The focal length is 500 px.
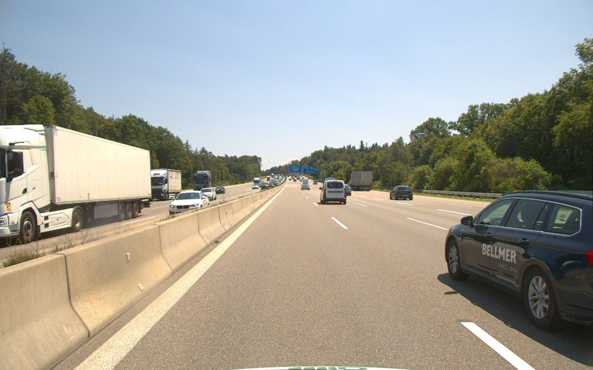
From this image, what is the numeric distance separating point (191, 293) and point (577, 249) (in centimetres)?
478

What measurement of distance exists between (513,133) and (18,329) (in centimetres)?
7666

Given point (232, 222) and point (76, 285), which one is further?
point (232, 222)

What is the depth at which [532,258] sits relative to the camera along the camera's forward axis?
5.58m

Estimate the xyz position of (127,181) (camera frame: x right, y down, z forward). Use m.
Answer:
(-9.50, -0.01, 27.17)

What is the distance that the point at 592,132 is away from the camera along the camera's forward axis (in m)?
51.7

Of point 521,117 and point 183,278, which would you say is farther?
point 521,117

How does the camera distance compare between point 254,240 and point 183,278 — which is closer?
point 183,278

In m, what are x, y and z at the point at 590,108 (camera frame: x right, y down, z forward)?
(26.73, -6.45, 46.08)

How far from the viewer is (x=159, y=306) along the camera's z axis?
20.4 feet

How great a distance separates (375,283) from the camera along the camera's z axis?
25.5 feet

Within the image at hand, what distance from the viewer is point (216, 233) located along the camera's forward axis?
13.6 metres

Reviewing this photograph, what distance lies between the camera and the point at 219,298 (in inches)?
261

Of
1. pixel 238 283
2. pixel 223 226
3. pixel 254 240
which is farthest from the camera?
pixel 223 226

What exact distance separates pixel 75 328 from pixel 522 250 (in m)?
4.88

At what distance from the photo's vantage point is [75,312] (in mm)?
4837

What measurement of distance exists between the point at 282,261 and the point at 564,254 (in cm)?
583

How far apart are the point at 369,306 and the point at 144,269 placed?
327 cm

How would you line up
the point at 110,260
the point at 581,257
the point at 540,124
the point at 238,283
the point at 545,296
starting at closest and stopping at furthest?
the point at 581,257 → the point at 545,296 → the point at 110,260 → the point at 238,283 → the point at 540,124

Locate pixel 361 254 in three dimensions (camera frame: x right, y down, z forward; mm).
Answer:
(1332, 1526, 11039)

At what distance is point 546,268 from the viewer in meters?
5.31

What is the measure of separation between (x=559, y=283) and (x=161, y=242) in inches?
233

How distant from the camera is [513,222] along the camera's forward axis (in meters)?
6.14
